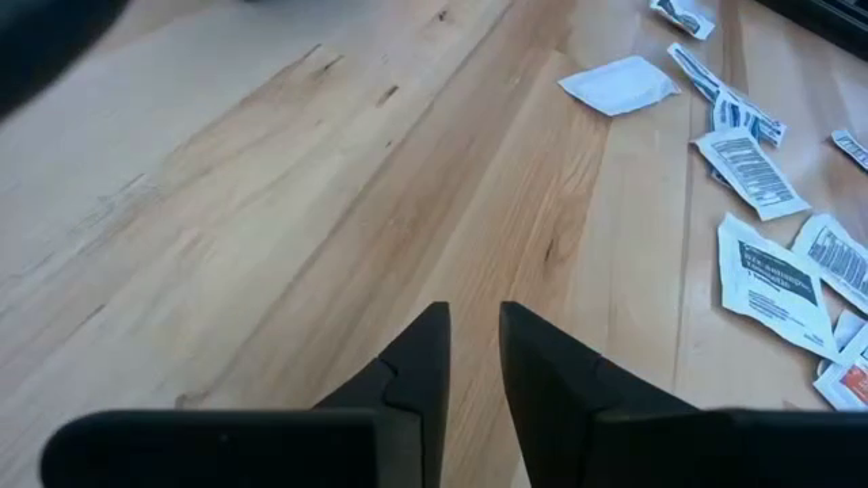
The left/right gap between the gripper fingers and the small white packet at pixel [625, 86] measures 9.7 cm to the right.
The left/right gap between the gripper fingers and the white printed packet at pixel [730, 149] measures 15.2 cm to the right.
The approach-axis offset between the TCP and the small white packet at pixel [625, 86] is 17.0 cm.
Along the tool axis, the white printed packet at pixel [730, 149] sits beyond the tool tip by 15.0 cm.
